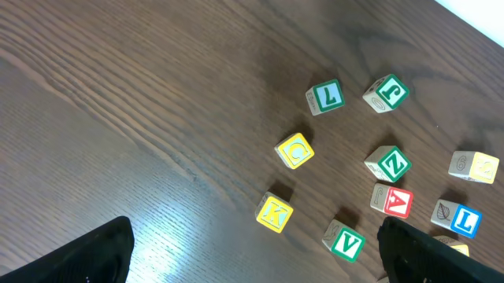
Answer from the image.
Determine whether the gripper is lined up with the yellow-faced cube @ column 294, row 150 to a tolerance of 35 mm. True or false? Answer: false
Is the light-wood cube @ column 387, row 93 on the left or right of the gripper as seen in the photo? Answer: right
Camera distance of the yellow-faced cube @ column 294, row 150, in millimetres? Answer: about 275 mm
